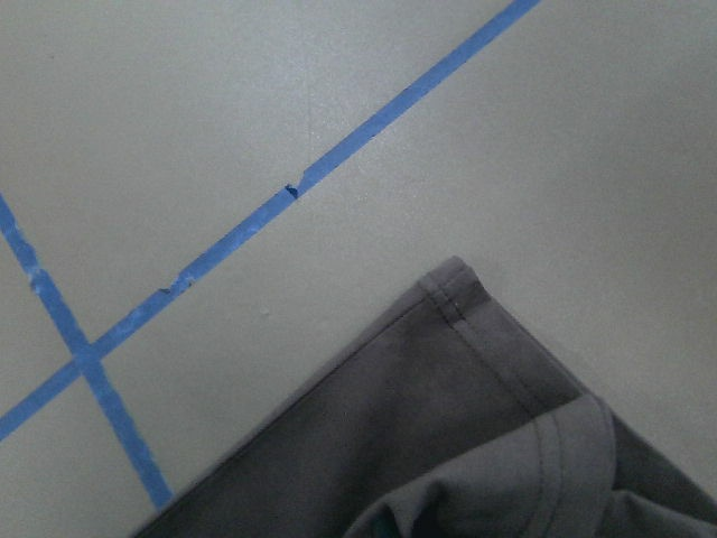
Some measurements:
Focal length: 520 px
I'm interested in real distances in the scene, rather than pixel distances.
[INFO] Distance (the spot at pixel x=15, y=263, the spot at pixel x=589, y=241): 28.5 centimeters
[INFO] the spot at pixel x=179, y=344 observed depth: 23.9 centimeters
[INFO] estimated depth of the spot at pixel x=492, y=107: 25.2 centimeters
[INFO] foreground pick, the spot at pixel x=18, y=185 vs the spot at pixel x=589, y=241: The spot at pixel x=589, y=241
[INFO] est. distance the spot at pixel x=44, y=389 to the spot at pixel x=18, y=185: 12.2 centimeters
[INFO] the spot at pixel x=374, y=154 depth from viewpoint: 25.5 centimeters
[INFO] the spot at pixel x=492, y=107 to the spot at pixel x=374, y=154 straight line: 6.1 centimeters
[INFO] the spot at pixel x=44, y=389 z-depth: 24.4 centimeters
